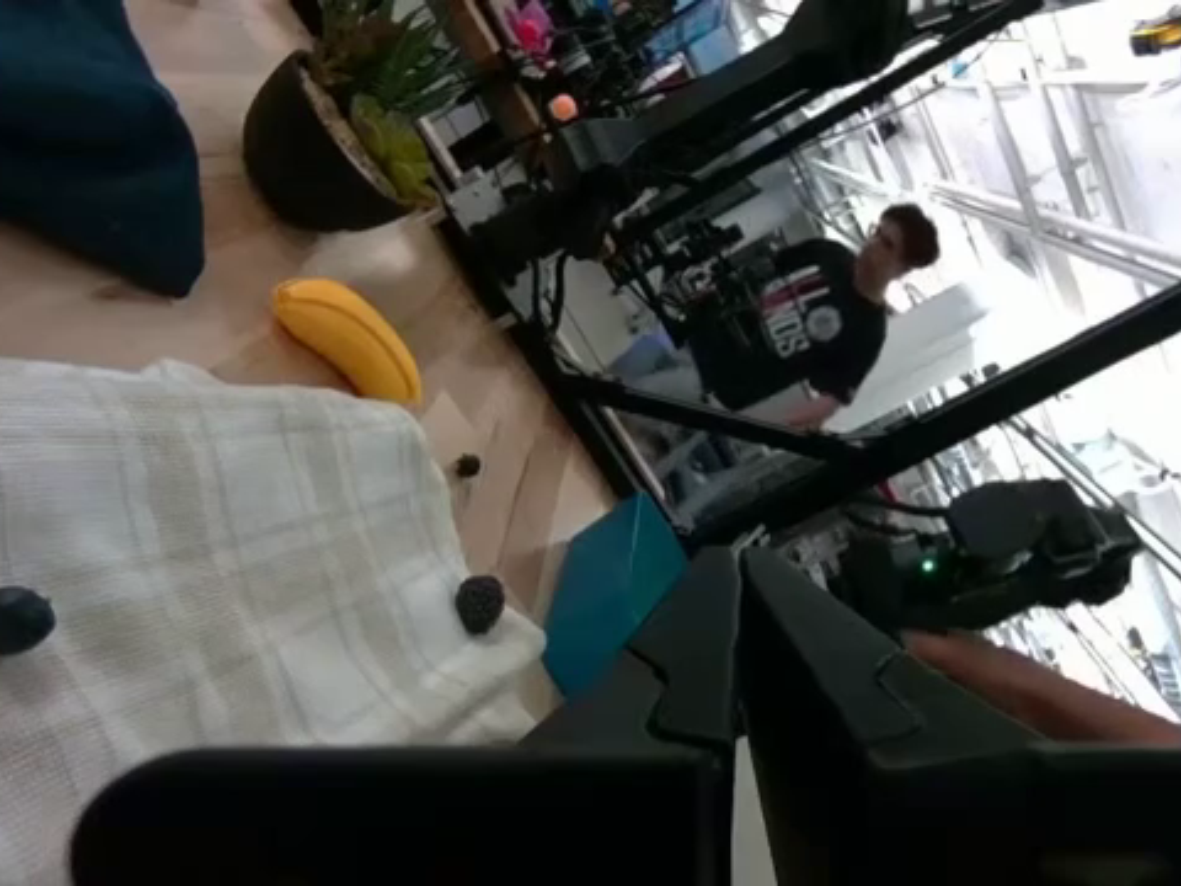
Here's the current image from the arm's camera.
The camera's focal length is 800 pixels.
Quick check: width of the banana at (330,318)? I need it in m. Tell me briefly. Width-wise, the banana at (330,318) comes in at 0.034 m.
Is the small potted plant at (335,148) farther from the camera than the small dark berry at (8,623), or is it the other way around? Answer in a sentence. Comparing the small dark berry at (8,623) and the small potted plant at (335,148), the more distant object is the small potted plant.
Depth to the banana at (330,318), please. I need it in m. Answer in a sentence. The estimated depth of the banana at (330,318) from the camera is 0.402 m.
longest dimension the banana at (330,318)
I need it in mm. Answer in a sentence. The span of the banana at (330,318) along its longest direction is 88 mm.
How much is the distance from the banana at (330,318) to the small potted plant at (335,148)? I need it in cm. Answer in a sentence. As the crow flies, the banana at (330,318) to the small potted plant at (335,148) is 10.1 cm.
